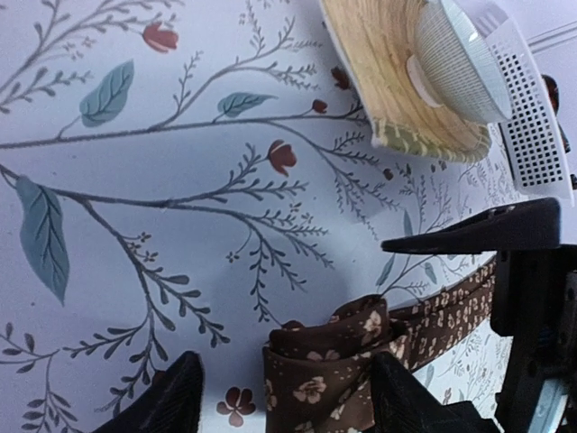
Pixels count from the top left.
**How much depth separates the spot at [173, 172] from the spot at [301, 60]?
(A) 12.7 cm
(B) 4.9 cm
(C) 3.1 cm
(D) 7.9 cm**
B

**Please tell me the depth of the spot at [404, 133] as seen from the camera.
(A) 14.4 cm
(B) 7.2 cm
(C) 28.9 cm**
A

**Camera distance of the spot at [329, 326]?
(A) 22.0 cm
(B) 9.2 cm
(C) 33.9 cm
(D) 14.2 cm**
B

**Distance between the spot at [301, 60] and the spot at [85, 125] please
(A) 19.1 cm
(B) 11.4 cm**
B

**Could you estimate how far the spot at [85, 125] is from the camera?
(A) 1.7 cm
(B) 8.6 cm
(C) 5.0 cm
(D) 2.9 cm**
B

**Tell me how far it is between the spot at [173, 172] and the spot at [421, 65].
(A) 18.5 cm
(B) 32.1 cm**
A

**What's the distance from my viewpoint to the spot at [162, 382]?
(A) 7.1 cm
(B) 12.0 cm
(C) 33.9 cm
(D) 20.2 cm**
A

